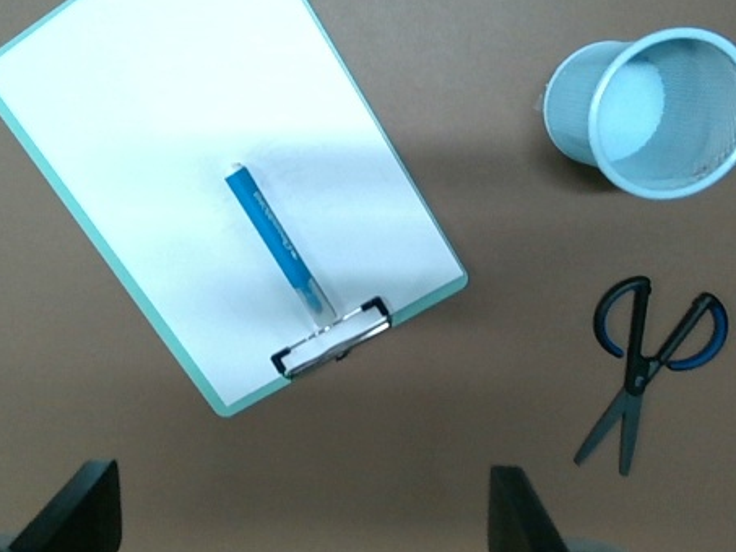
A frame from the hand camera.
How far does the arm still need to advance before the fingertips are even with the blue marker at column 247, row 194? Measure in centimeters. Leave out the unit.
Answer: 27.8
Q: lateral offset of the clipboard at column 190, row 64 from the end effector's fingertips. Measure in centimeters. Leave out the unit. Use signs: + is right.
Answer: -9.5
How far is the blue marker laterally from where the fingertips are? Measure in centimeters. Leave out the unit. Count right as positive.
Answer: -5.8
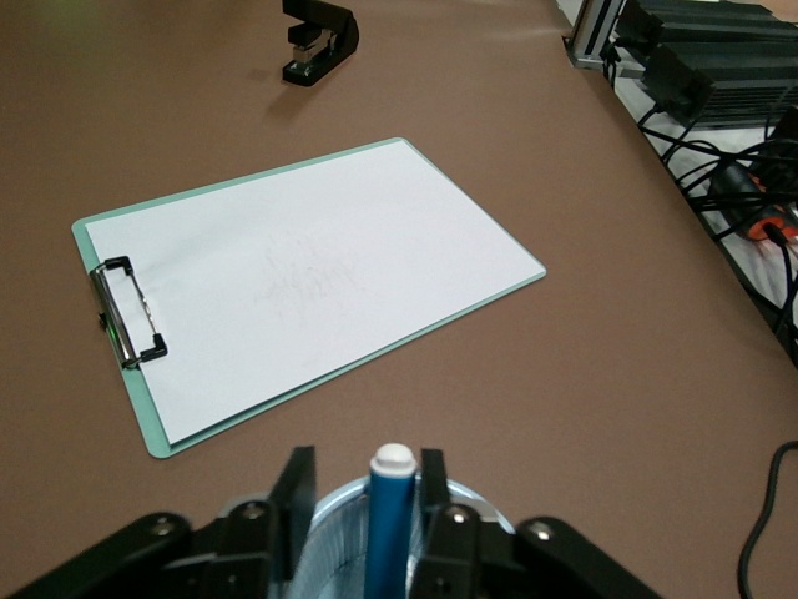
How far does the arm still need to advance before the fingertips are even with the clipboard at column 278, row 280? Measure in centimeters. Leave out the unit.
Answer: 19.8
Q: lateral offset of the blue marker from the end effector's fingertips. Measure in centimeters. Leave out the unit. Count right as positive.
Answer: 0.8
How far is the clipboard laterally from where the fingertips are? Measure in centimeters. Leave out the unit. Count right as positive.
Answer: -7.8
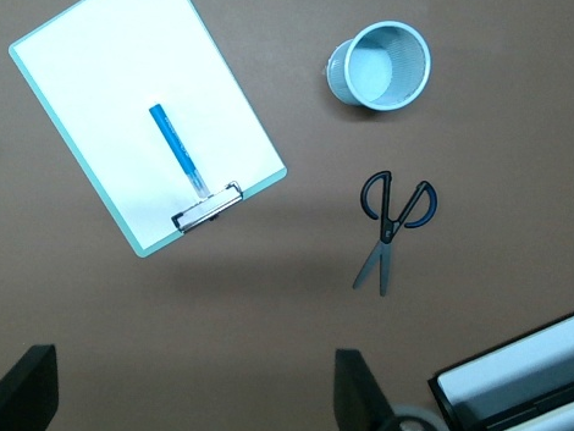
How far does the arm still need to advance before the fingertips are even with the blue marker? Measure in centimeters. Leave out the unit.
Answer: 42.4
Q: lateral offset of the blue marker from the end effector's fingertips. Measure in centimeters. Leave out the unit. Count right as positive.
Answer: -5.1
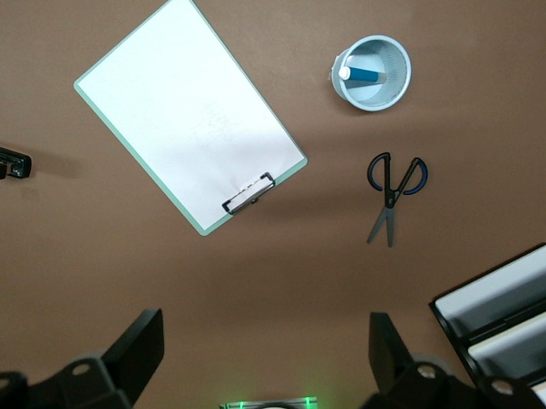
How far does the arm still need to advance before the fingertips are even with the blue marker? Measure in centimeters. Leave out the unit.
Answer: 27.5
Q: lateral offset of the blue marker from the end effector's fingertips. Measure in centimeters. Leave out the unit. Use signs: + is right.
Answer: 8.2
